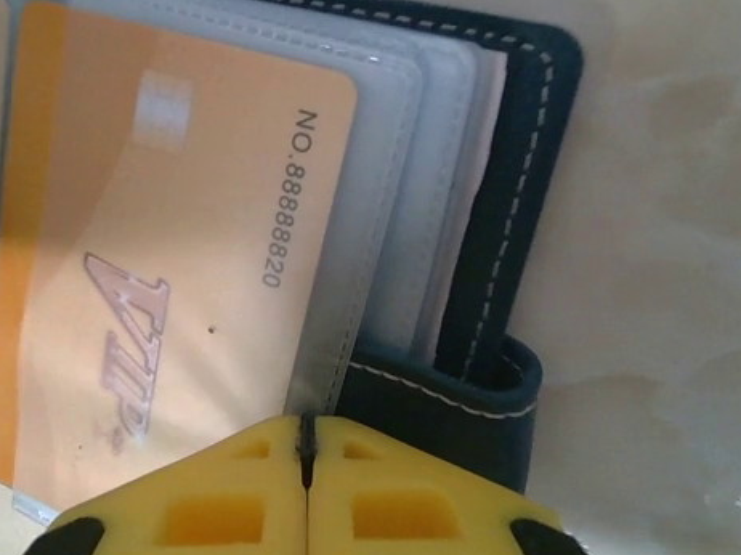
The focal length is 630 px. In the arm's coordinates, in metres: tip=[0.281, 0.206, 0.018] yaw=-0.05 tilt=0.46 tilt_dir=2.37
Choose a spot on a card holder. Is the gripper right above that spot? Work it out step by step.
Card holder: pixel (461, 405)
Going straight down, the gripper lands at: (331, 420)
Offset right in the image ~ 0.021 m
Offset up in the image ~ 0.012 m
Image right, in the arm's axes = (cos(yaw), sin(yaw)) = (cos(-0.05), sin(-0.05)) = (0.999, -0.050)
Image up, in the arm's axes = (-sin(yaw), cos(yaw)) = (0.050, 0.999)
Move = offset right * image right + offset up * image up = 0.021 * (0.999, -0.050) + 0.012 * (0.050, 0.999) = (0.022, 0.011) m
Goal = tip + move = (0.281, 0.206) + (0.022, 0.011) = (0.303, 0.217) m
Distance to move = sqrt(0.022**2 + 0.011**2) = 0.025 m
Lined up (within 0.02 m)? 0.025 >= 0.02, so no
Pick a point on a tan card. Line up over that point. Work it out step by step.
Tan card: pixel (175, 157)
Going straight down, the gripper lands at: (331, 420)
Offset right in the image ~ -0.018 m
Offset up in the image ~ 0.043 m
Image right, in the arm's axes = (cos(yaw), sin(yaw)) = (cos(-0.05), sin(-0.05)) = (0.999, -0.050)
Image up, in the arm's axes = (-sin(yaw), cos(yaw)) = (0.050, 0.999)
Move = offset right * image right + offset up * image up = -0.018 * (0.999, -0.050) + 0.043 * (0.050, 0.999) = (-0.016, 0.044) m
Goal = tip + move = (0.281, 0.206) + (-0.016, 0.044) = (0.265, 0.250) m
Distance to move = sqrt((-0.016)**2 + 0.044**2) = 0.047 m
Lined up already (within 0.02 m)? 0.047 >= 0.02, so no
